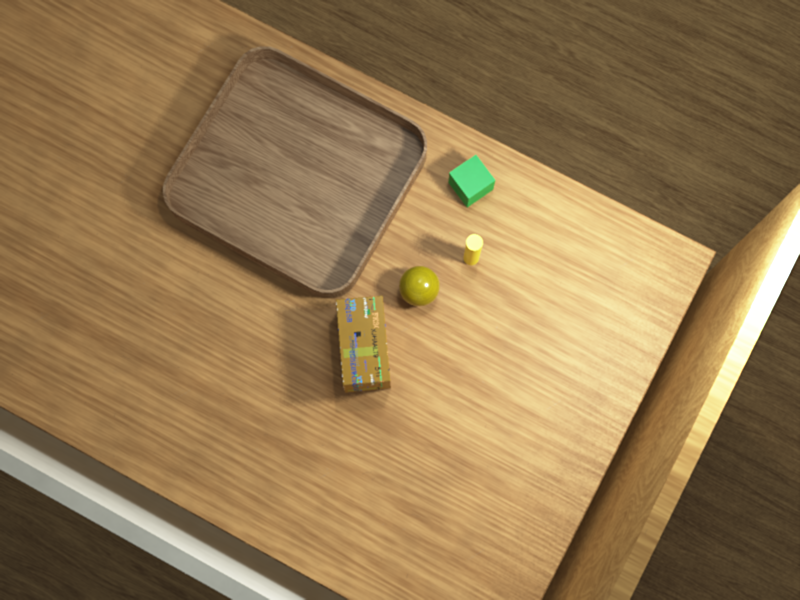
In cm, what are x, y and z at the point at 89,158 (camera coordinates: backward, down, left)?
(-185.4, -20.6, 45.1)

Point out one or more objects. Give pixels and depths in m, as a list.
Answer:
- tray [296, 171]: 1.846 m
- box [363, 344]: 1.722 m

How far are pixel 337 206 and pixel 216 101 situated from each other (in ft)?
0.754

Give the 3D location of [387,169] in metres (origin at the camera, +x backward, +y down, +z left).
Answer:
(-1.846, -0.189, 0.018)

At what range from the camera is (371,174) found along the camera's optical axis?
6.052 feet

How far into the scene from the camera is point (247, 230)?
1.828 metres

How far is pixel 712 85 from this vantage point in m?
2.614

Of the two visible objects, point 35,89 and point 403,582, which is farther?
point 35,89

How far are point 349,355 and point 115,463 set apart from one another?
1.185 ft

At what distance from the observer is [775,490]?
244.4cm

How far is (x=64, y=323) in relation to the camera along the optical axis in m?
1.804

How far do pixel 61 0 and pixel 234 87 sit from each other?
0.975 feet

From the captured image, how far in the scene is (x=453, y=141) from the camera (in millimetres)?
1858

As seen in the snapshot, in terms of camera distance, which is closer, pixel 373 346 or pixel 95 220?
pixel 373 346

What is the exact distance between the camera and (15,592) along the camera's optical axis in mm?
2408

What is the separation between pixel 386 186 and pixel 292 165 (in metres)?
0.140

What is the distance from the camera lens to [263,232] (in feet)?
5.995
